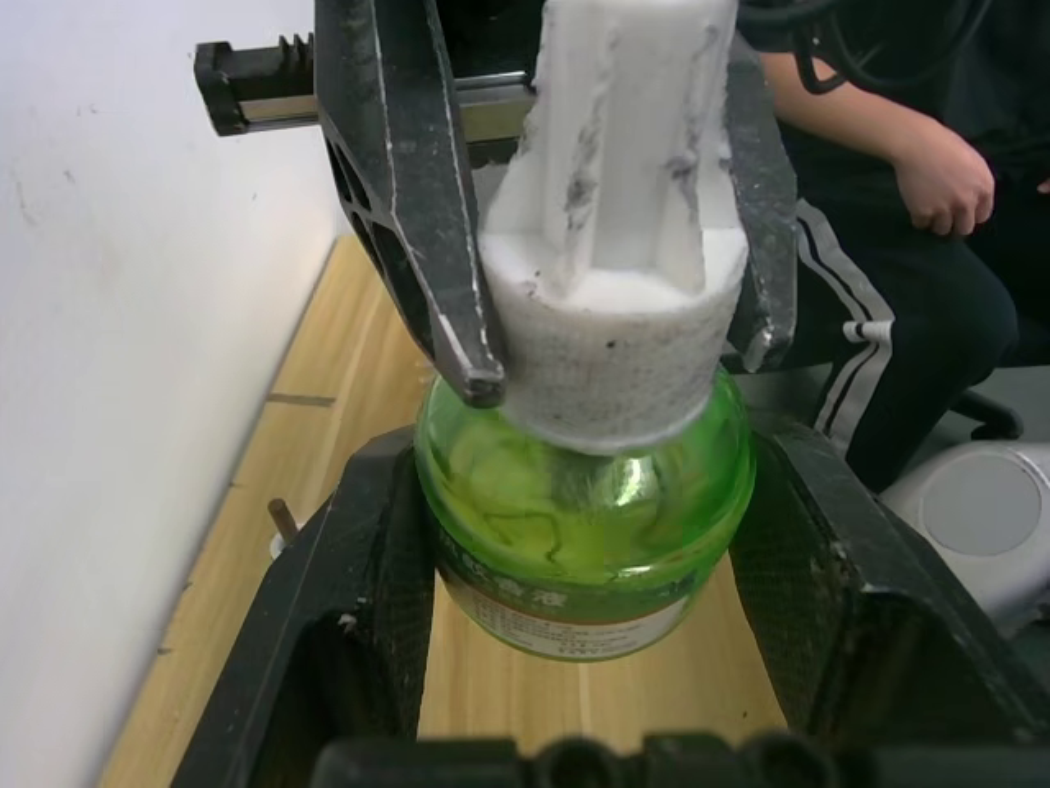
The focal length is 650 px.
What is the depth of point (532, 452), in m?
0.067
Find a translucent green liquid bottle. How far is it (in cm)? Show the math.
Position in the image: (575, 554)
Endpoints: (435, 522), (742, 515)
Size in the image = sqrt((742 - 435)**2 + (522 - 515)**2) = 307 px
Physical size ~ 3.5 cm
Depth = focal length * physical size / size in the image = 650 * 3.5 / 307 = 7.4 cm
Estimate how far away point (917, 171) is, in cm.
73.1
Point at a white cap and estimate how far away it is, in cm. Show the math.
Position in the image: (614, 245)
Endpoints: (483, 226), (740, 226)
Size in the image = 740 - 483 = 257 px
Physical size ~ 2.3 cm
Depth = focal length * physical size / size in the image = 650 * 2.3 / 257 = 5.8 cm
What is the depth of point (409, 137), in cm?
6.5
